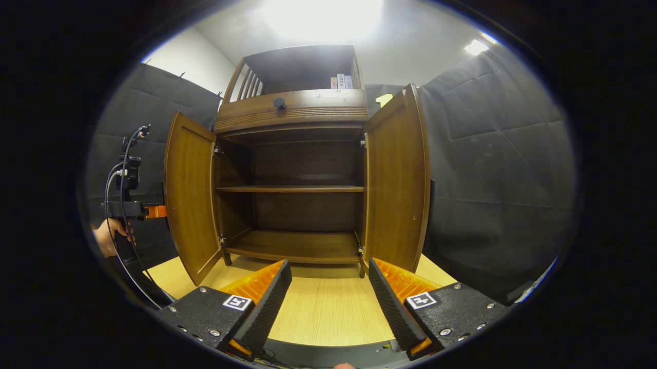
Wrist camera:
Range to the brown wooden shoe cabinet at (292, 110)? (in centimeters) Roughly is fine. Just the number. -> 48
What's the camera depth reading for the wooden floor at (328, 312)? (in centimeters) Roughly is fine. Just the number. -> 34
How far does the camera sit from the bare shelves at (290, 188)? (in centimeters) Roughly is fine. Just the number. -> 50
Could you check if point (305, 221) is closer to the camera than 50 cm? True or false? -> false
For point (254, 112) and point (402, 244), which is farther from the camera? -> point (254, 112)
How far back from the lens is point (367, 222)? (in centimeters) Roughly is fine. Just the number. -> 50
